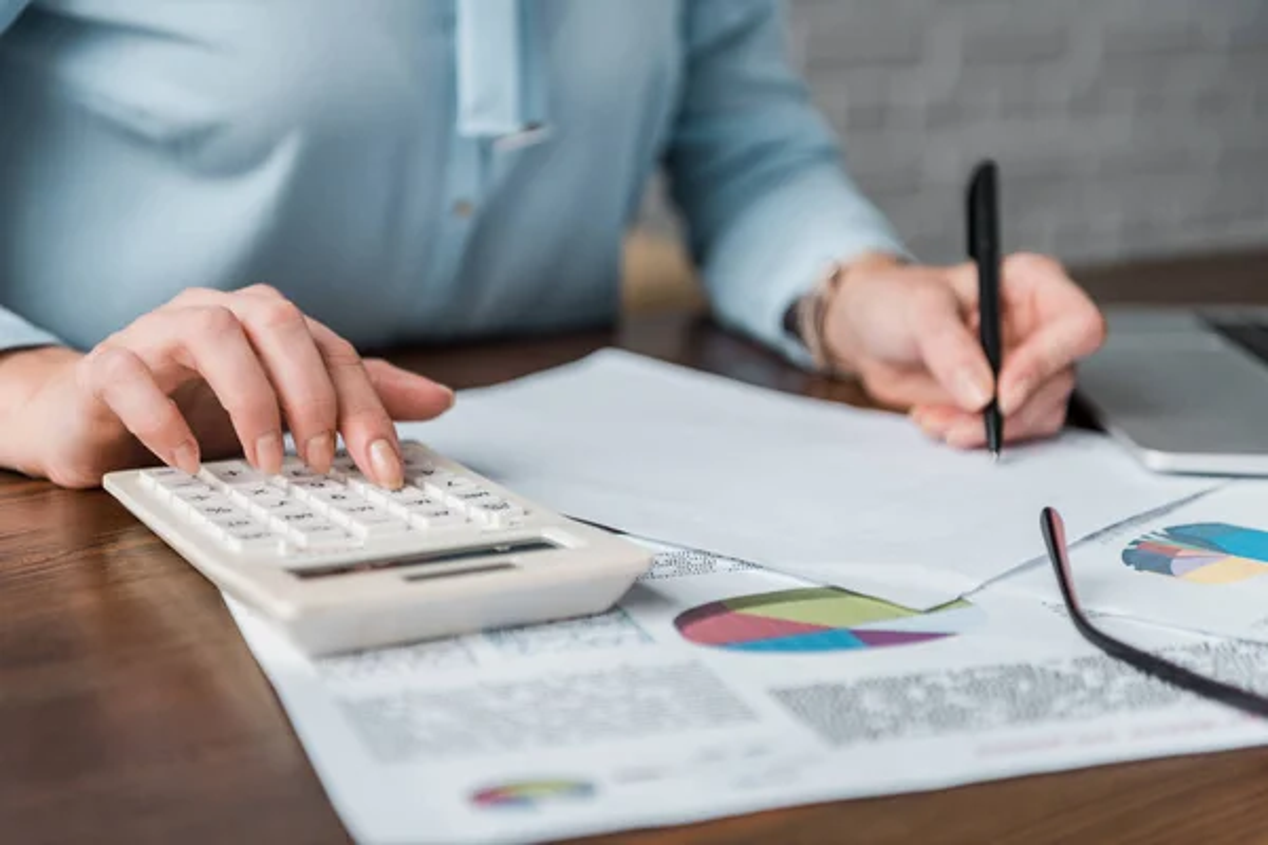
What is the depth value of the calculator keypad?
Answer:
~0.745 m
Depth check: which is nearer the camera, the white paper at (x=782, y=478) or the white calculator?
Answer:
the white calculator
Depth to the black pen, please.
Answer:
~0.968 m
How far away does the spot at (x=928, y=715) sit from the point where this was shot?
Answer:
~0.651 m
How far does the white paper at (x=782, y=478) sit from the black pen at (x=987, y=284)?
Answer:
~0.156 m
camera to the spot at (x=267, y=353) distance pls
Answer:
~0.793 m
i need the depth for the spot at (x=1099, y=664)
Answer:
~0.683 m
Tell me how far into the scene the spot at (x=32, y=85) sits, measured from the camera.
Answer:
~1.029 m
